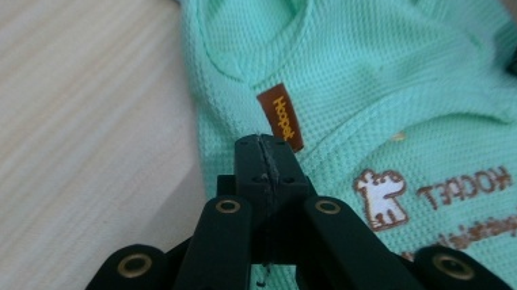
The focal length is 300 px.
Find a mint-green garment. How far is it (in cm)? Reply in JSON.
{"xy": [386, 49], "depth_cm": 13.2}
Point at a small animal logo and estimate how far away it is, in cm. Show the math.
Position in the image: (380, 187)
Endpoints: (374, 171), (396, 226)
Span in the image = sqrt((396 - 374)**2 + (226 - 171)**2) = 59 px
Actual span ~ 2.0 cm
Distance = focal length * actual span / span in the image = 300 * 2.0 / 59 = 10.2 cm
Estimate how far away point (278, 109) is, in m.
0.114
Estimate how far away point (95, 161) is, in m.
0.120
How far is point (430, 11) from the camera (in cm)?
14.5
